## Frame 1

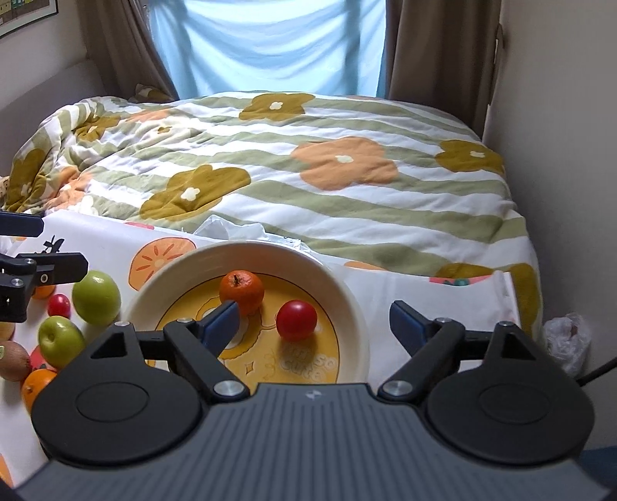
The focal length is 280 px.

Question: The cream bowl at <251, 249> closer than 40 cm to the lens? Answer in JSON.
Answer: {"result": true}

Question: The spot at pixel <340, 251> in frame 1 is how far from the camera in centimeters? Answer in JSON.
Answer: {"result_cm": 52.9}

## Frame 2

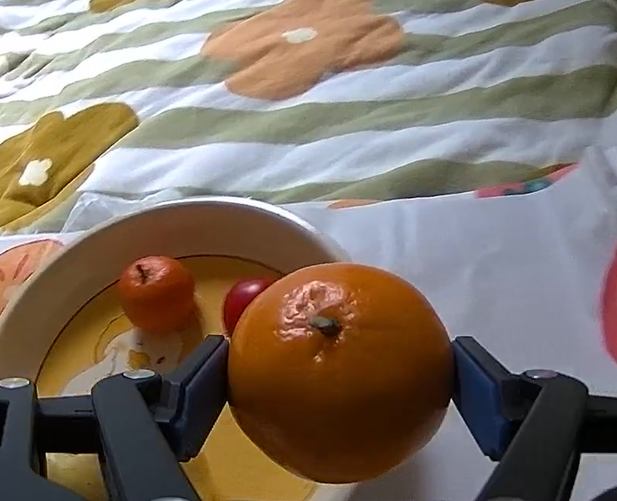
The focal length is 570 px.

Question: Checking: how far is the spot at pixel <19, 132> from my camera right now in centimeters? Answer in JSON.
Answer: {"result_cm": 78.9}

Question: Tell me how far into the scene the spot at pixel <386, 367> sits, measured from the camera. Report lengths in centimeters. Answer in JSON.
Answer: {"result_cm": 11.2}

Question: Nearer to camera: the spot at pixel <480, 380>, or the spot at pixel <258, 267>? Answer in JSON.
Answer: {"result": "spot at pixel <480, 380>"}

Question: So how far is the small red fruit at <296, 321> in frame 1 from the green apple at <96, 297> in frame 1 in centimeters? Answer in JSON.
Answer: {"result_cm": 18.7}

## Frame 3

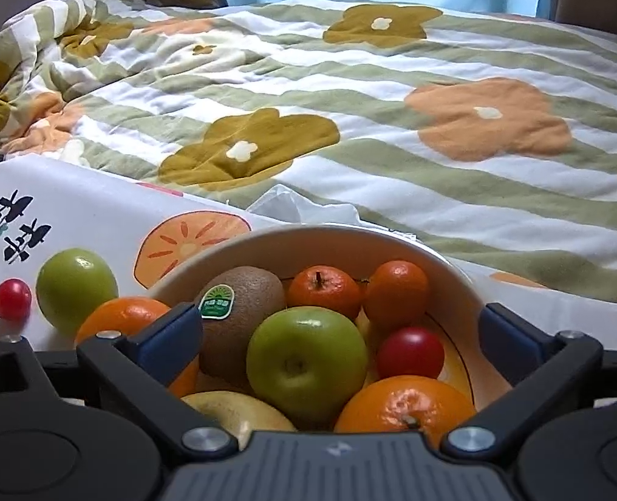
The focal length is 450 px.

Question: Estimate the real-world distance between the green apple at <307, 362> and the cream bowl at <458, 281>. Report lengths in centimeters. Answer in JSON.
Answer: {"result_cm": 8.9}

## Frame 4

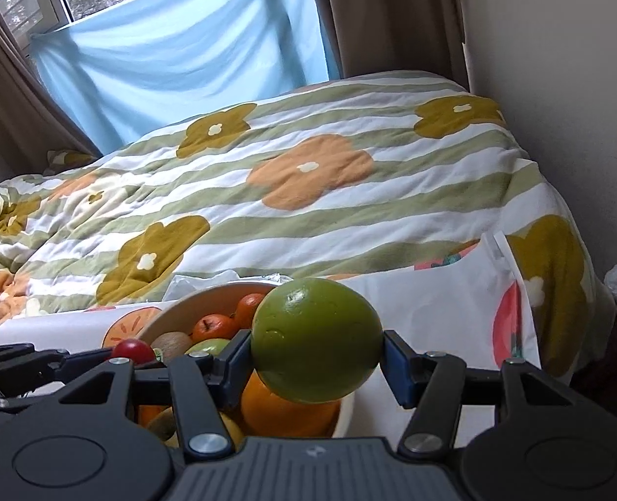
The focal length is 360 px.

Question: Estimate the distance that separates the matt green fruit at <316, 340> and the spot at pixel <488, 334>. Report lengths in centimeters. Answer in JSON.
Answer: {"result_cm": 18.2}

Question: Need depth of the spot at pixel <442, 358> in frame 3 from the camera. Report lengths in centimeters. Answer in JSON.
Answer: {"result_cm": 20.1}

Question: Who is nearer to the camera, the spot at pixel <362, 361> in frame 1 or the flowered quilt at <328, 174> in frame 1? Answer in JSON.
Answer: {"result": "spot at pixel <362, 361> in frame 1"}

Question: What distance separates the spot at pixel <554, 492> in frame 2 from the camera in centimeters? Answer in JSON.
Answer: {"result_cm": 6.1}

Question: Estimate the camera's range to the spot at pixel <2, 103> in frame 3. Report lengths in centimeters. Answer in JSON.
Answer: {"result_cm": 90.1}

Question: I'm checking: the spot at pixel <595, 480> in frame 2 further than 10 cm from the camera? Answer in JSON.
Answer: {"result": true}

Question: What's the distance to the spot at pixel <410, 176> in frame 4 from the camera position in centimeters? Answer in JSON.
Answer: {"result_cm": 70.8}

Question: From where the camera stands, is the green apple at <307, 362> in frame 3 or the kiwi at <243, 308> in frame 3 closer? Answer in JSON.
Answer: {"result": "green apple"}

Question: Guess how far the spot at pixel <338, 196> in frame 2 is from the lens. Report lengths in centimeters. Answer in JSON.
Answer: {"result_cm": 57.0}

